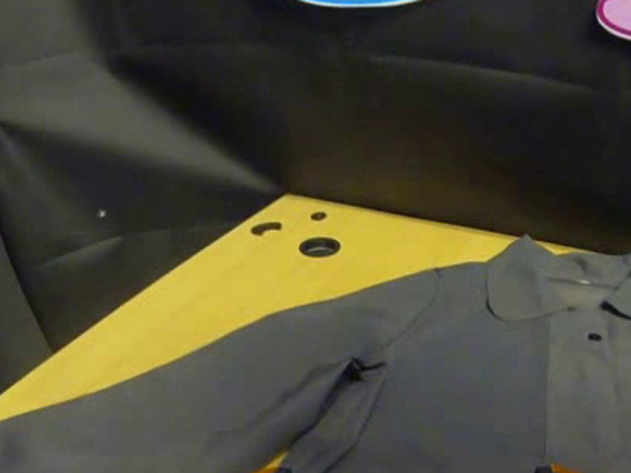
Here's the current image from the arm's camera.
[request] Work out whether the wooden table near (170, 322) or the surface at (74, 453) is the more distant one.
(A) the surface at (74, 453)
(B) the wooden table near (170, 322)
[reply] B
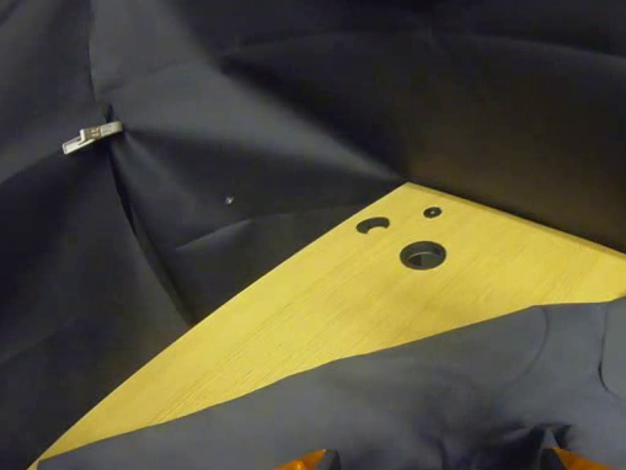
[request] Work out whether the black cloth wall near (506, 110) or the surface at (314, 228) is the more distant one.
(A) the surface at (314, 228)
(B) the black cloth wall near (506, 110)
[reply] A
